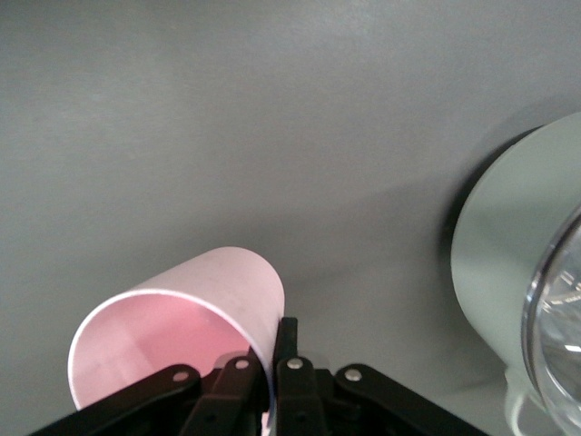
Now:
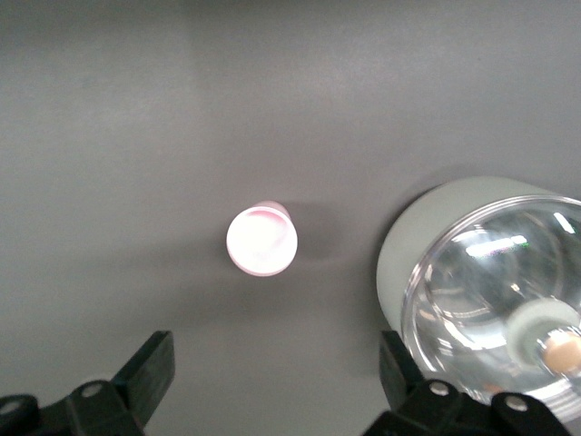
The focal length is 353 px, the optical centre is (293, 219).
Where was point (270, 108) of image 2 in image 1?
[271, 64]
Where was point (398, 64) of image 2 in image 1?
out of view
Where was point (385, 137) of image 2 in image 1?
[438, 78]
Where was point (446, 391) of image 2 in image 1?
on the gripper
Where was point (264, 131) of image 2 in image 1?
[269, 98]
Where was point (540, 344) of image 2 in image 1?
out of view
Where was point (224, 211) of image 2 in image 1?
[233, 216]
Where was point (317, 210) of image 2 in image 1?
[356, 195]
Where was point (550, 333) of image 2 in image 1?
out of view
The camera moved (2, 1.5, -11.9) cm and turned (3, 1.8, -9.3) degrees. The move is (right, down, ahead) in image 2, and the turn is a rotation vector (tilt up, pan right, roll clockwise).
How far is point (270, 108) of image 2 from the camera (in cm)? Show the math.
In image 1: (271, 64)
Lens distortion: small
Corrected for the turn = (271, 64) rotated by (-3, -1.8, 9.3) degrees = (284, 83)
Disparity in y = 83 − 108 = -25 px
Pixels from centre = 83 − 219 = -136 px
Depth = (focal length × move down − pixels from centre × move ahead) ÷ disparity = (353 × 1.5 − (-136) × (-11.9)) ÷ (-25) = (529.5 − 1618.4) ÷ (-25) = -1088.9 ÷ (-25) = 43.6 cm
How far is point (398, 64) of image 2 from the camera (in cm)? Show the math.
In image 1: out of view, so can't triangulate
Estimated depth ≈ 41.7 cm
